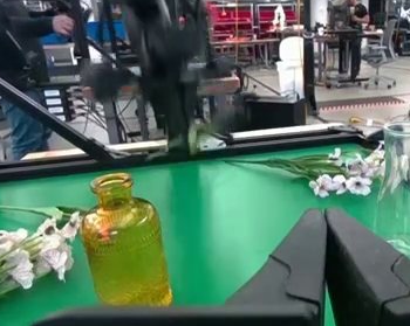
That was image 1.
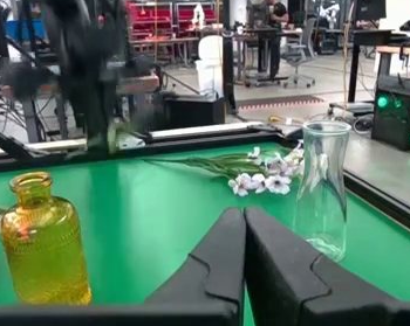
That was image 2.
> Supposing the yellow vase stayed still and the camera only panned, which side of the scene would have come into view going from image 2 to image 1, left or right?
left
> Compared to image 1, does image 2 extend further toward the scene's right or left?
right
